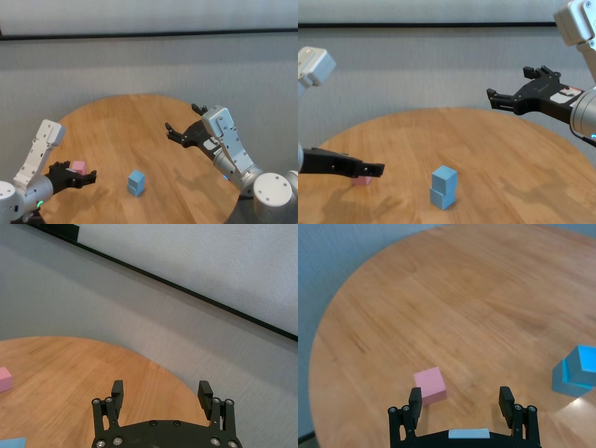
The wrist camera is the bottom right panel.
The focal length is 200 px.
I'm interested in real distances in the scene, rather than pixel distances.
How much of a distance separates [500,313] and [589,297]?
0.153 metres

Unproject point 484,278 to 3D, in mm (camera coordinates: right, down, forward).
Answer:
(67, -102, 354)

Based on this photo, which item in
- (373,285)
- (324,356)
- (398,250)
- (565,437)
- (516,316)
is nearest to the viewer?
(565,437)

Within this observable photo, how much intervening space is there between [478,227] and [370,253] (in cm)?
25.0

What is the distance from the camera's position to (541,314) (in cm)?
30.3

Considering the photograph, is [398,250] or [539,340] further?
[398,250]

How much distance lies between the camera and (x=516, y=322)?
0.296 meters

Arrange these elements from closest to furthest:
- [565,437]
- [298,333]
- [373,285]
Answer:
1. [565,437]
2. [373,285]
3. [298,333]

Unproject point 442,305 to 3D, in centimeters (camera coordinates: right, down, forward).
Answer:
(-0.8, -4.9, 32.0)

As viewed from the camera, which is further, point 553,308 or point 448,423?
point 553,308

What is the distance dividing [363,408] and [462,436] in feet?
0.545

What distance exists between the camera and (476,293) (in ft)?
1.094

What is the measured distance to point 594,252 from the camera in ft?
1.275

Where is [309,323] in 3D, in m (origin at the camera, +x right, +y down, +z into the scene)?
(-0.340, -0.031, 0.490)

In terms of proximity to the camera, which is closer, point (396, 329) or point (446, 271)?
point (396, 329)

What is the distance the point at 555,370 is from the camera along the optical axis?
24.0 cm

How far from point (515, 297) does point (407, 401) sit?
0.757 feet

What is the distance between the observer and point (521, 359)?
0.260 meters

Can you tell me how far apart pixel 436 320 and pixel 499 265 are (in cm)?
17.4

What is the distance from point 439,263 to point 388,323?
0.541 feet

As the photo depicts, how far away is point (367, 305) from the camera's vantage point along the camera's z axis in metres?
0.325

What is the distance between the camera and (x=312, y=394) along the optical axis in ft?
0.790

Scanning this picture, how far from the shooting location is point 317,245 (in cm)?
38.0
